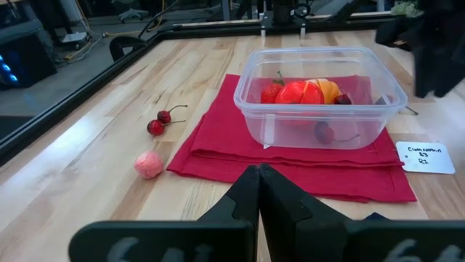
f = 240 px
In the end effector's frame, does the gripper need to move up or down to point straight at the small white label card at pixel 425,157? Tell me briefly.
Move down.
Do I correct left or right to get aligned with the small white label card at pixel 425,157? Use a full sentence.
To reach the small white label card at pixel 425,157, the hand has to go right.
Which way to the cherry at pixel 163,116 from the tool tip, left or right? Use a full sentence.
Compared with the jaws, the cherry at pixel 163,116 is off to the left.
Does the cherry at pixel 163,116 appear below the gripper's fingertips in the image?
No.
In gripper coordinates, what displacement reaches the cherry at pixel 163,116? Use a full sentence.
Shift 4.6 inches to the left, 1.6 inches down and 9.5 inches forward.
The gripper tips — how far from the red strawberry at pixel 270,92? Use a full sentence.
The red strawberry at pixel 270,92 sits 9.9 inches from the gripper's fingertips.
